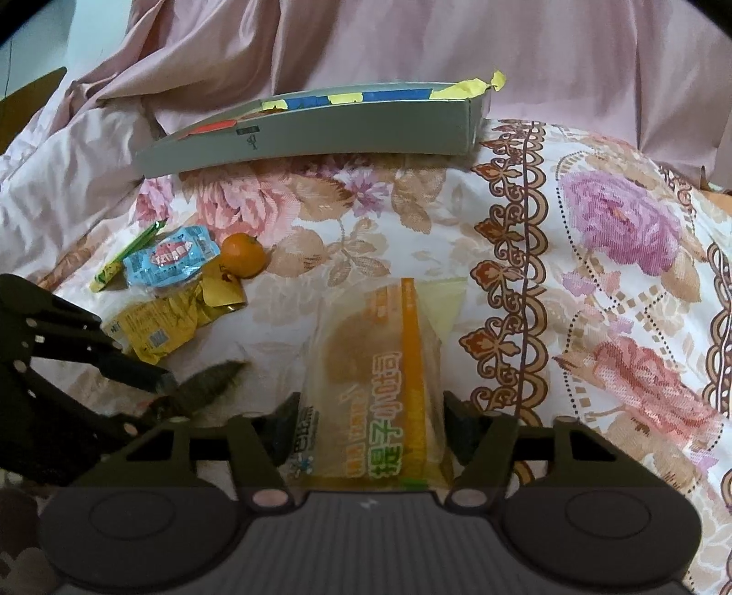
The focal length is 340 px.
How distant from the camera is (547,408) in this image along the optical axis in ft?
0.467

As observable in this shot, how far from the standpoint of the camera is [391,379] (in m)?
0.104

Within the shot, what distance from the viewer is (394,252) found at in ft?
0.782

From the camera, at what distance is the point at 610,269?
0.574 feet

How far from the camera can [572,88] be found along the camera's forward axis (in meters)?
0.364

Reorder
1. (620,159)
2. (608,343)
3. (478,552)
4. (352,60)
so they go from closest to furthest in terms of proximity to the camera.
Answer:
(478,552), (608,343), (620,159), (352,60)

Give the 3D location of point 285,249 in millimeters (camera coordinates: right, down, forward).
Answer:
(-69, -55, 265)

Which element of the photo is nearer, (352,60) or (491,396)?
(491,396)

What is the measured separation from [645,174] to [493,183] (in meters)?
0.139

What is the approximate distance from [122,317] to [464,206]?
265 mm

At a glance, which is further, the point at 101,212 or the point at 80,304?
the point at 101,212

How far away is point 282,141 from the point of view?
8.63 inches

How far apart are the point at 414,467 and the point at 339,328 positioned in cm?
6.1

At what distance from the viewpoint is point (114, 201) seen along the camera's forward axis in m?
0.382

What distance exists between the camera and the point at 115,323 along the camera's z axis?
0.679ft

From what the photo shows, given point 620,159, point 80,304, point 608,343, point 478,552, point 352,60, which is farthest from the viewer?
point 352,60

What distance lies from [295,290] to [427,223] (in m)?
0.107

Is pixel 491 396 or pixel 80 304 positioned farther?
pixel 80 304

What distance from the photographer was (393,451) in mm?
86

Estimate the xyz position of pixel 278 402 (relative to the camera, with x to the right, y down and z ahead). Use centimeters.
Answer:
(-5.0, 4.6, 17.4)

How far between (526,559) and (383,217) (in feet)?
0.798

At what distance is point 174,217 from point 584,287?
421 millimetres

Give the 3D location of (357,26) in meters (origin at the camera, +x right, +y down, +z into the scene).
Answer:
(-0.022, -0.478, 0.403)
